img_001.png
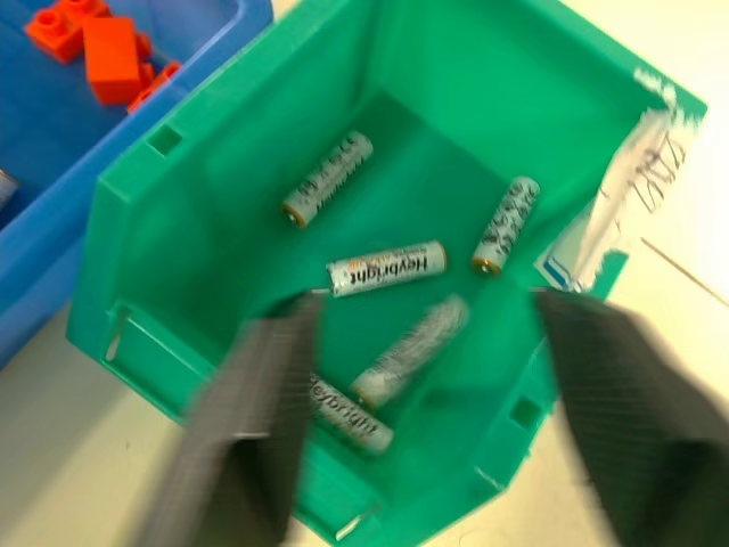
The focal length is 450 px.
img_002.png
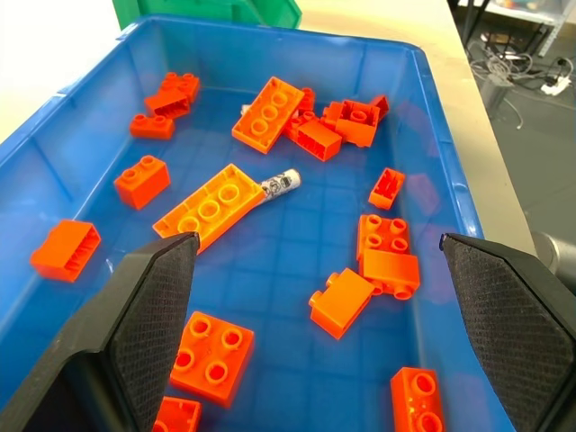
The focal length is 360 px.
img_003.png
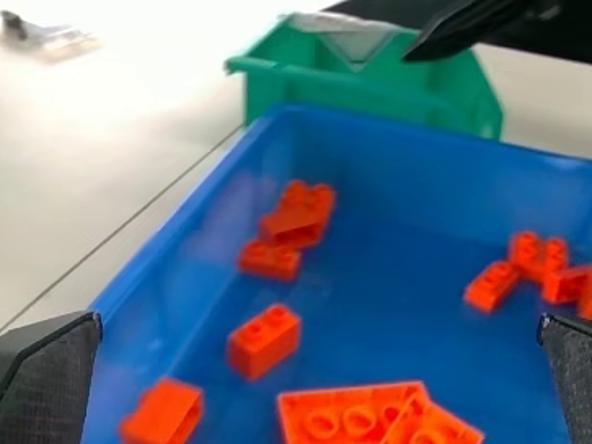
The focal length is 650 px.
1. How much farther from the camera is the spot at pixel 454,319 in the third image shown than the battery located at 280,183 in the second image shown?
0.084 m
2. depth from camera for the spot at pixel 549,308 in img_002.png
0.061 m
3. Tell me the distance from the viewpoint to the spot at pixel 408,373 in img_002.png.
0.153 m
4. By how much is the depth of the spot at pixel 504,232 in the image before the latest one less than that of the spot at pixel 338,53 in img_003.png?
0.247 m
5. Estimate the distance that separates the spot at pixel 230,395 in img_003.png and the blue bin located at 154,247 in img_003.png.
0.069 m
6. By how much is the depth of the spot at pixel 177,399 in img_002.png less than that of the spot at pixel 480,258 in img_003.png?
0.214 m
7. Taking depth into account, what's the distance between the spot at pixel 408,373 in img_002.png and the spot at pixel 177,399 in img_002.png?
0.098 m
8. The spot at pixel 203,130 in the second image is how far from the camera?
0.280 m
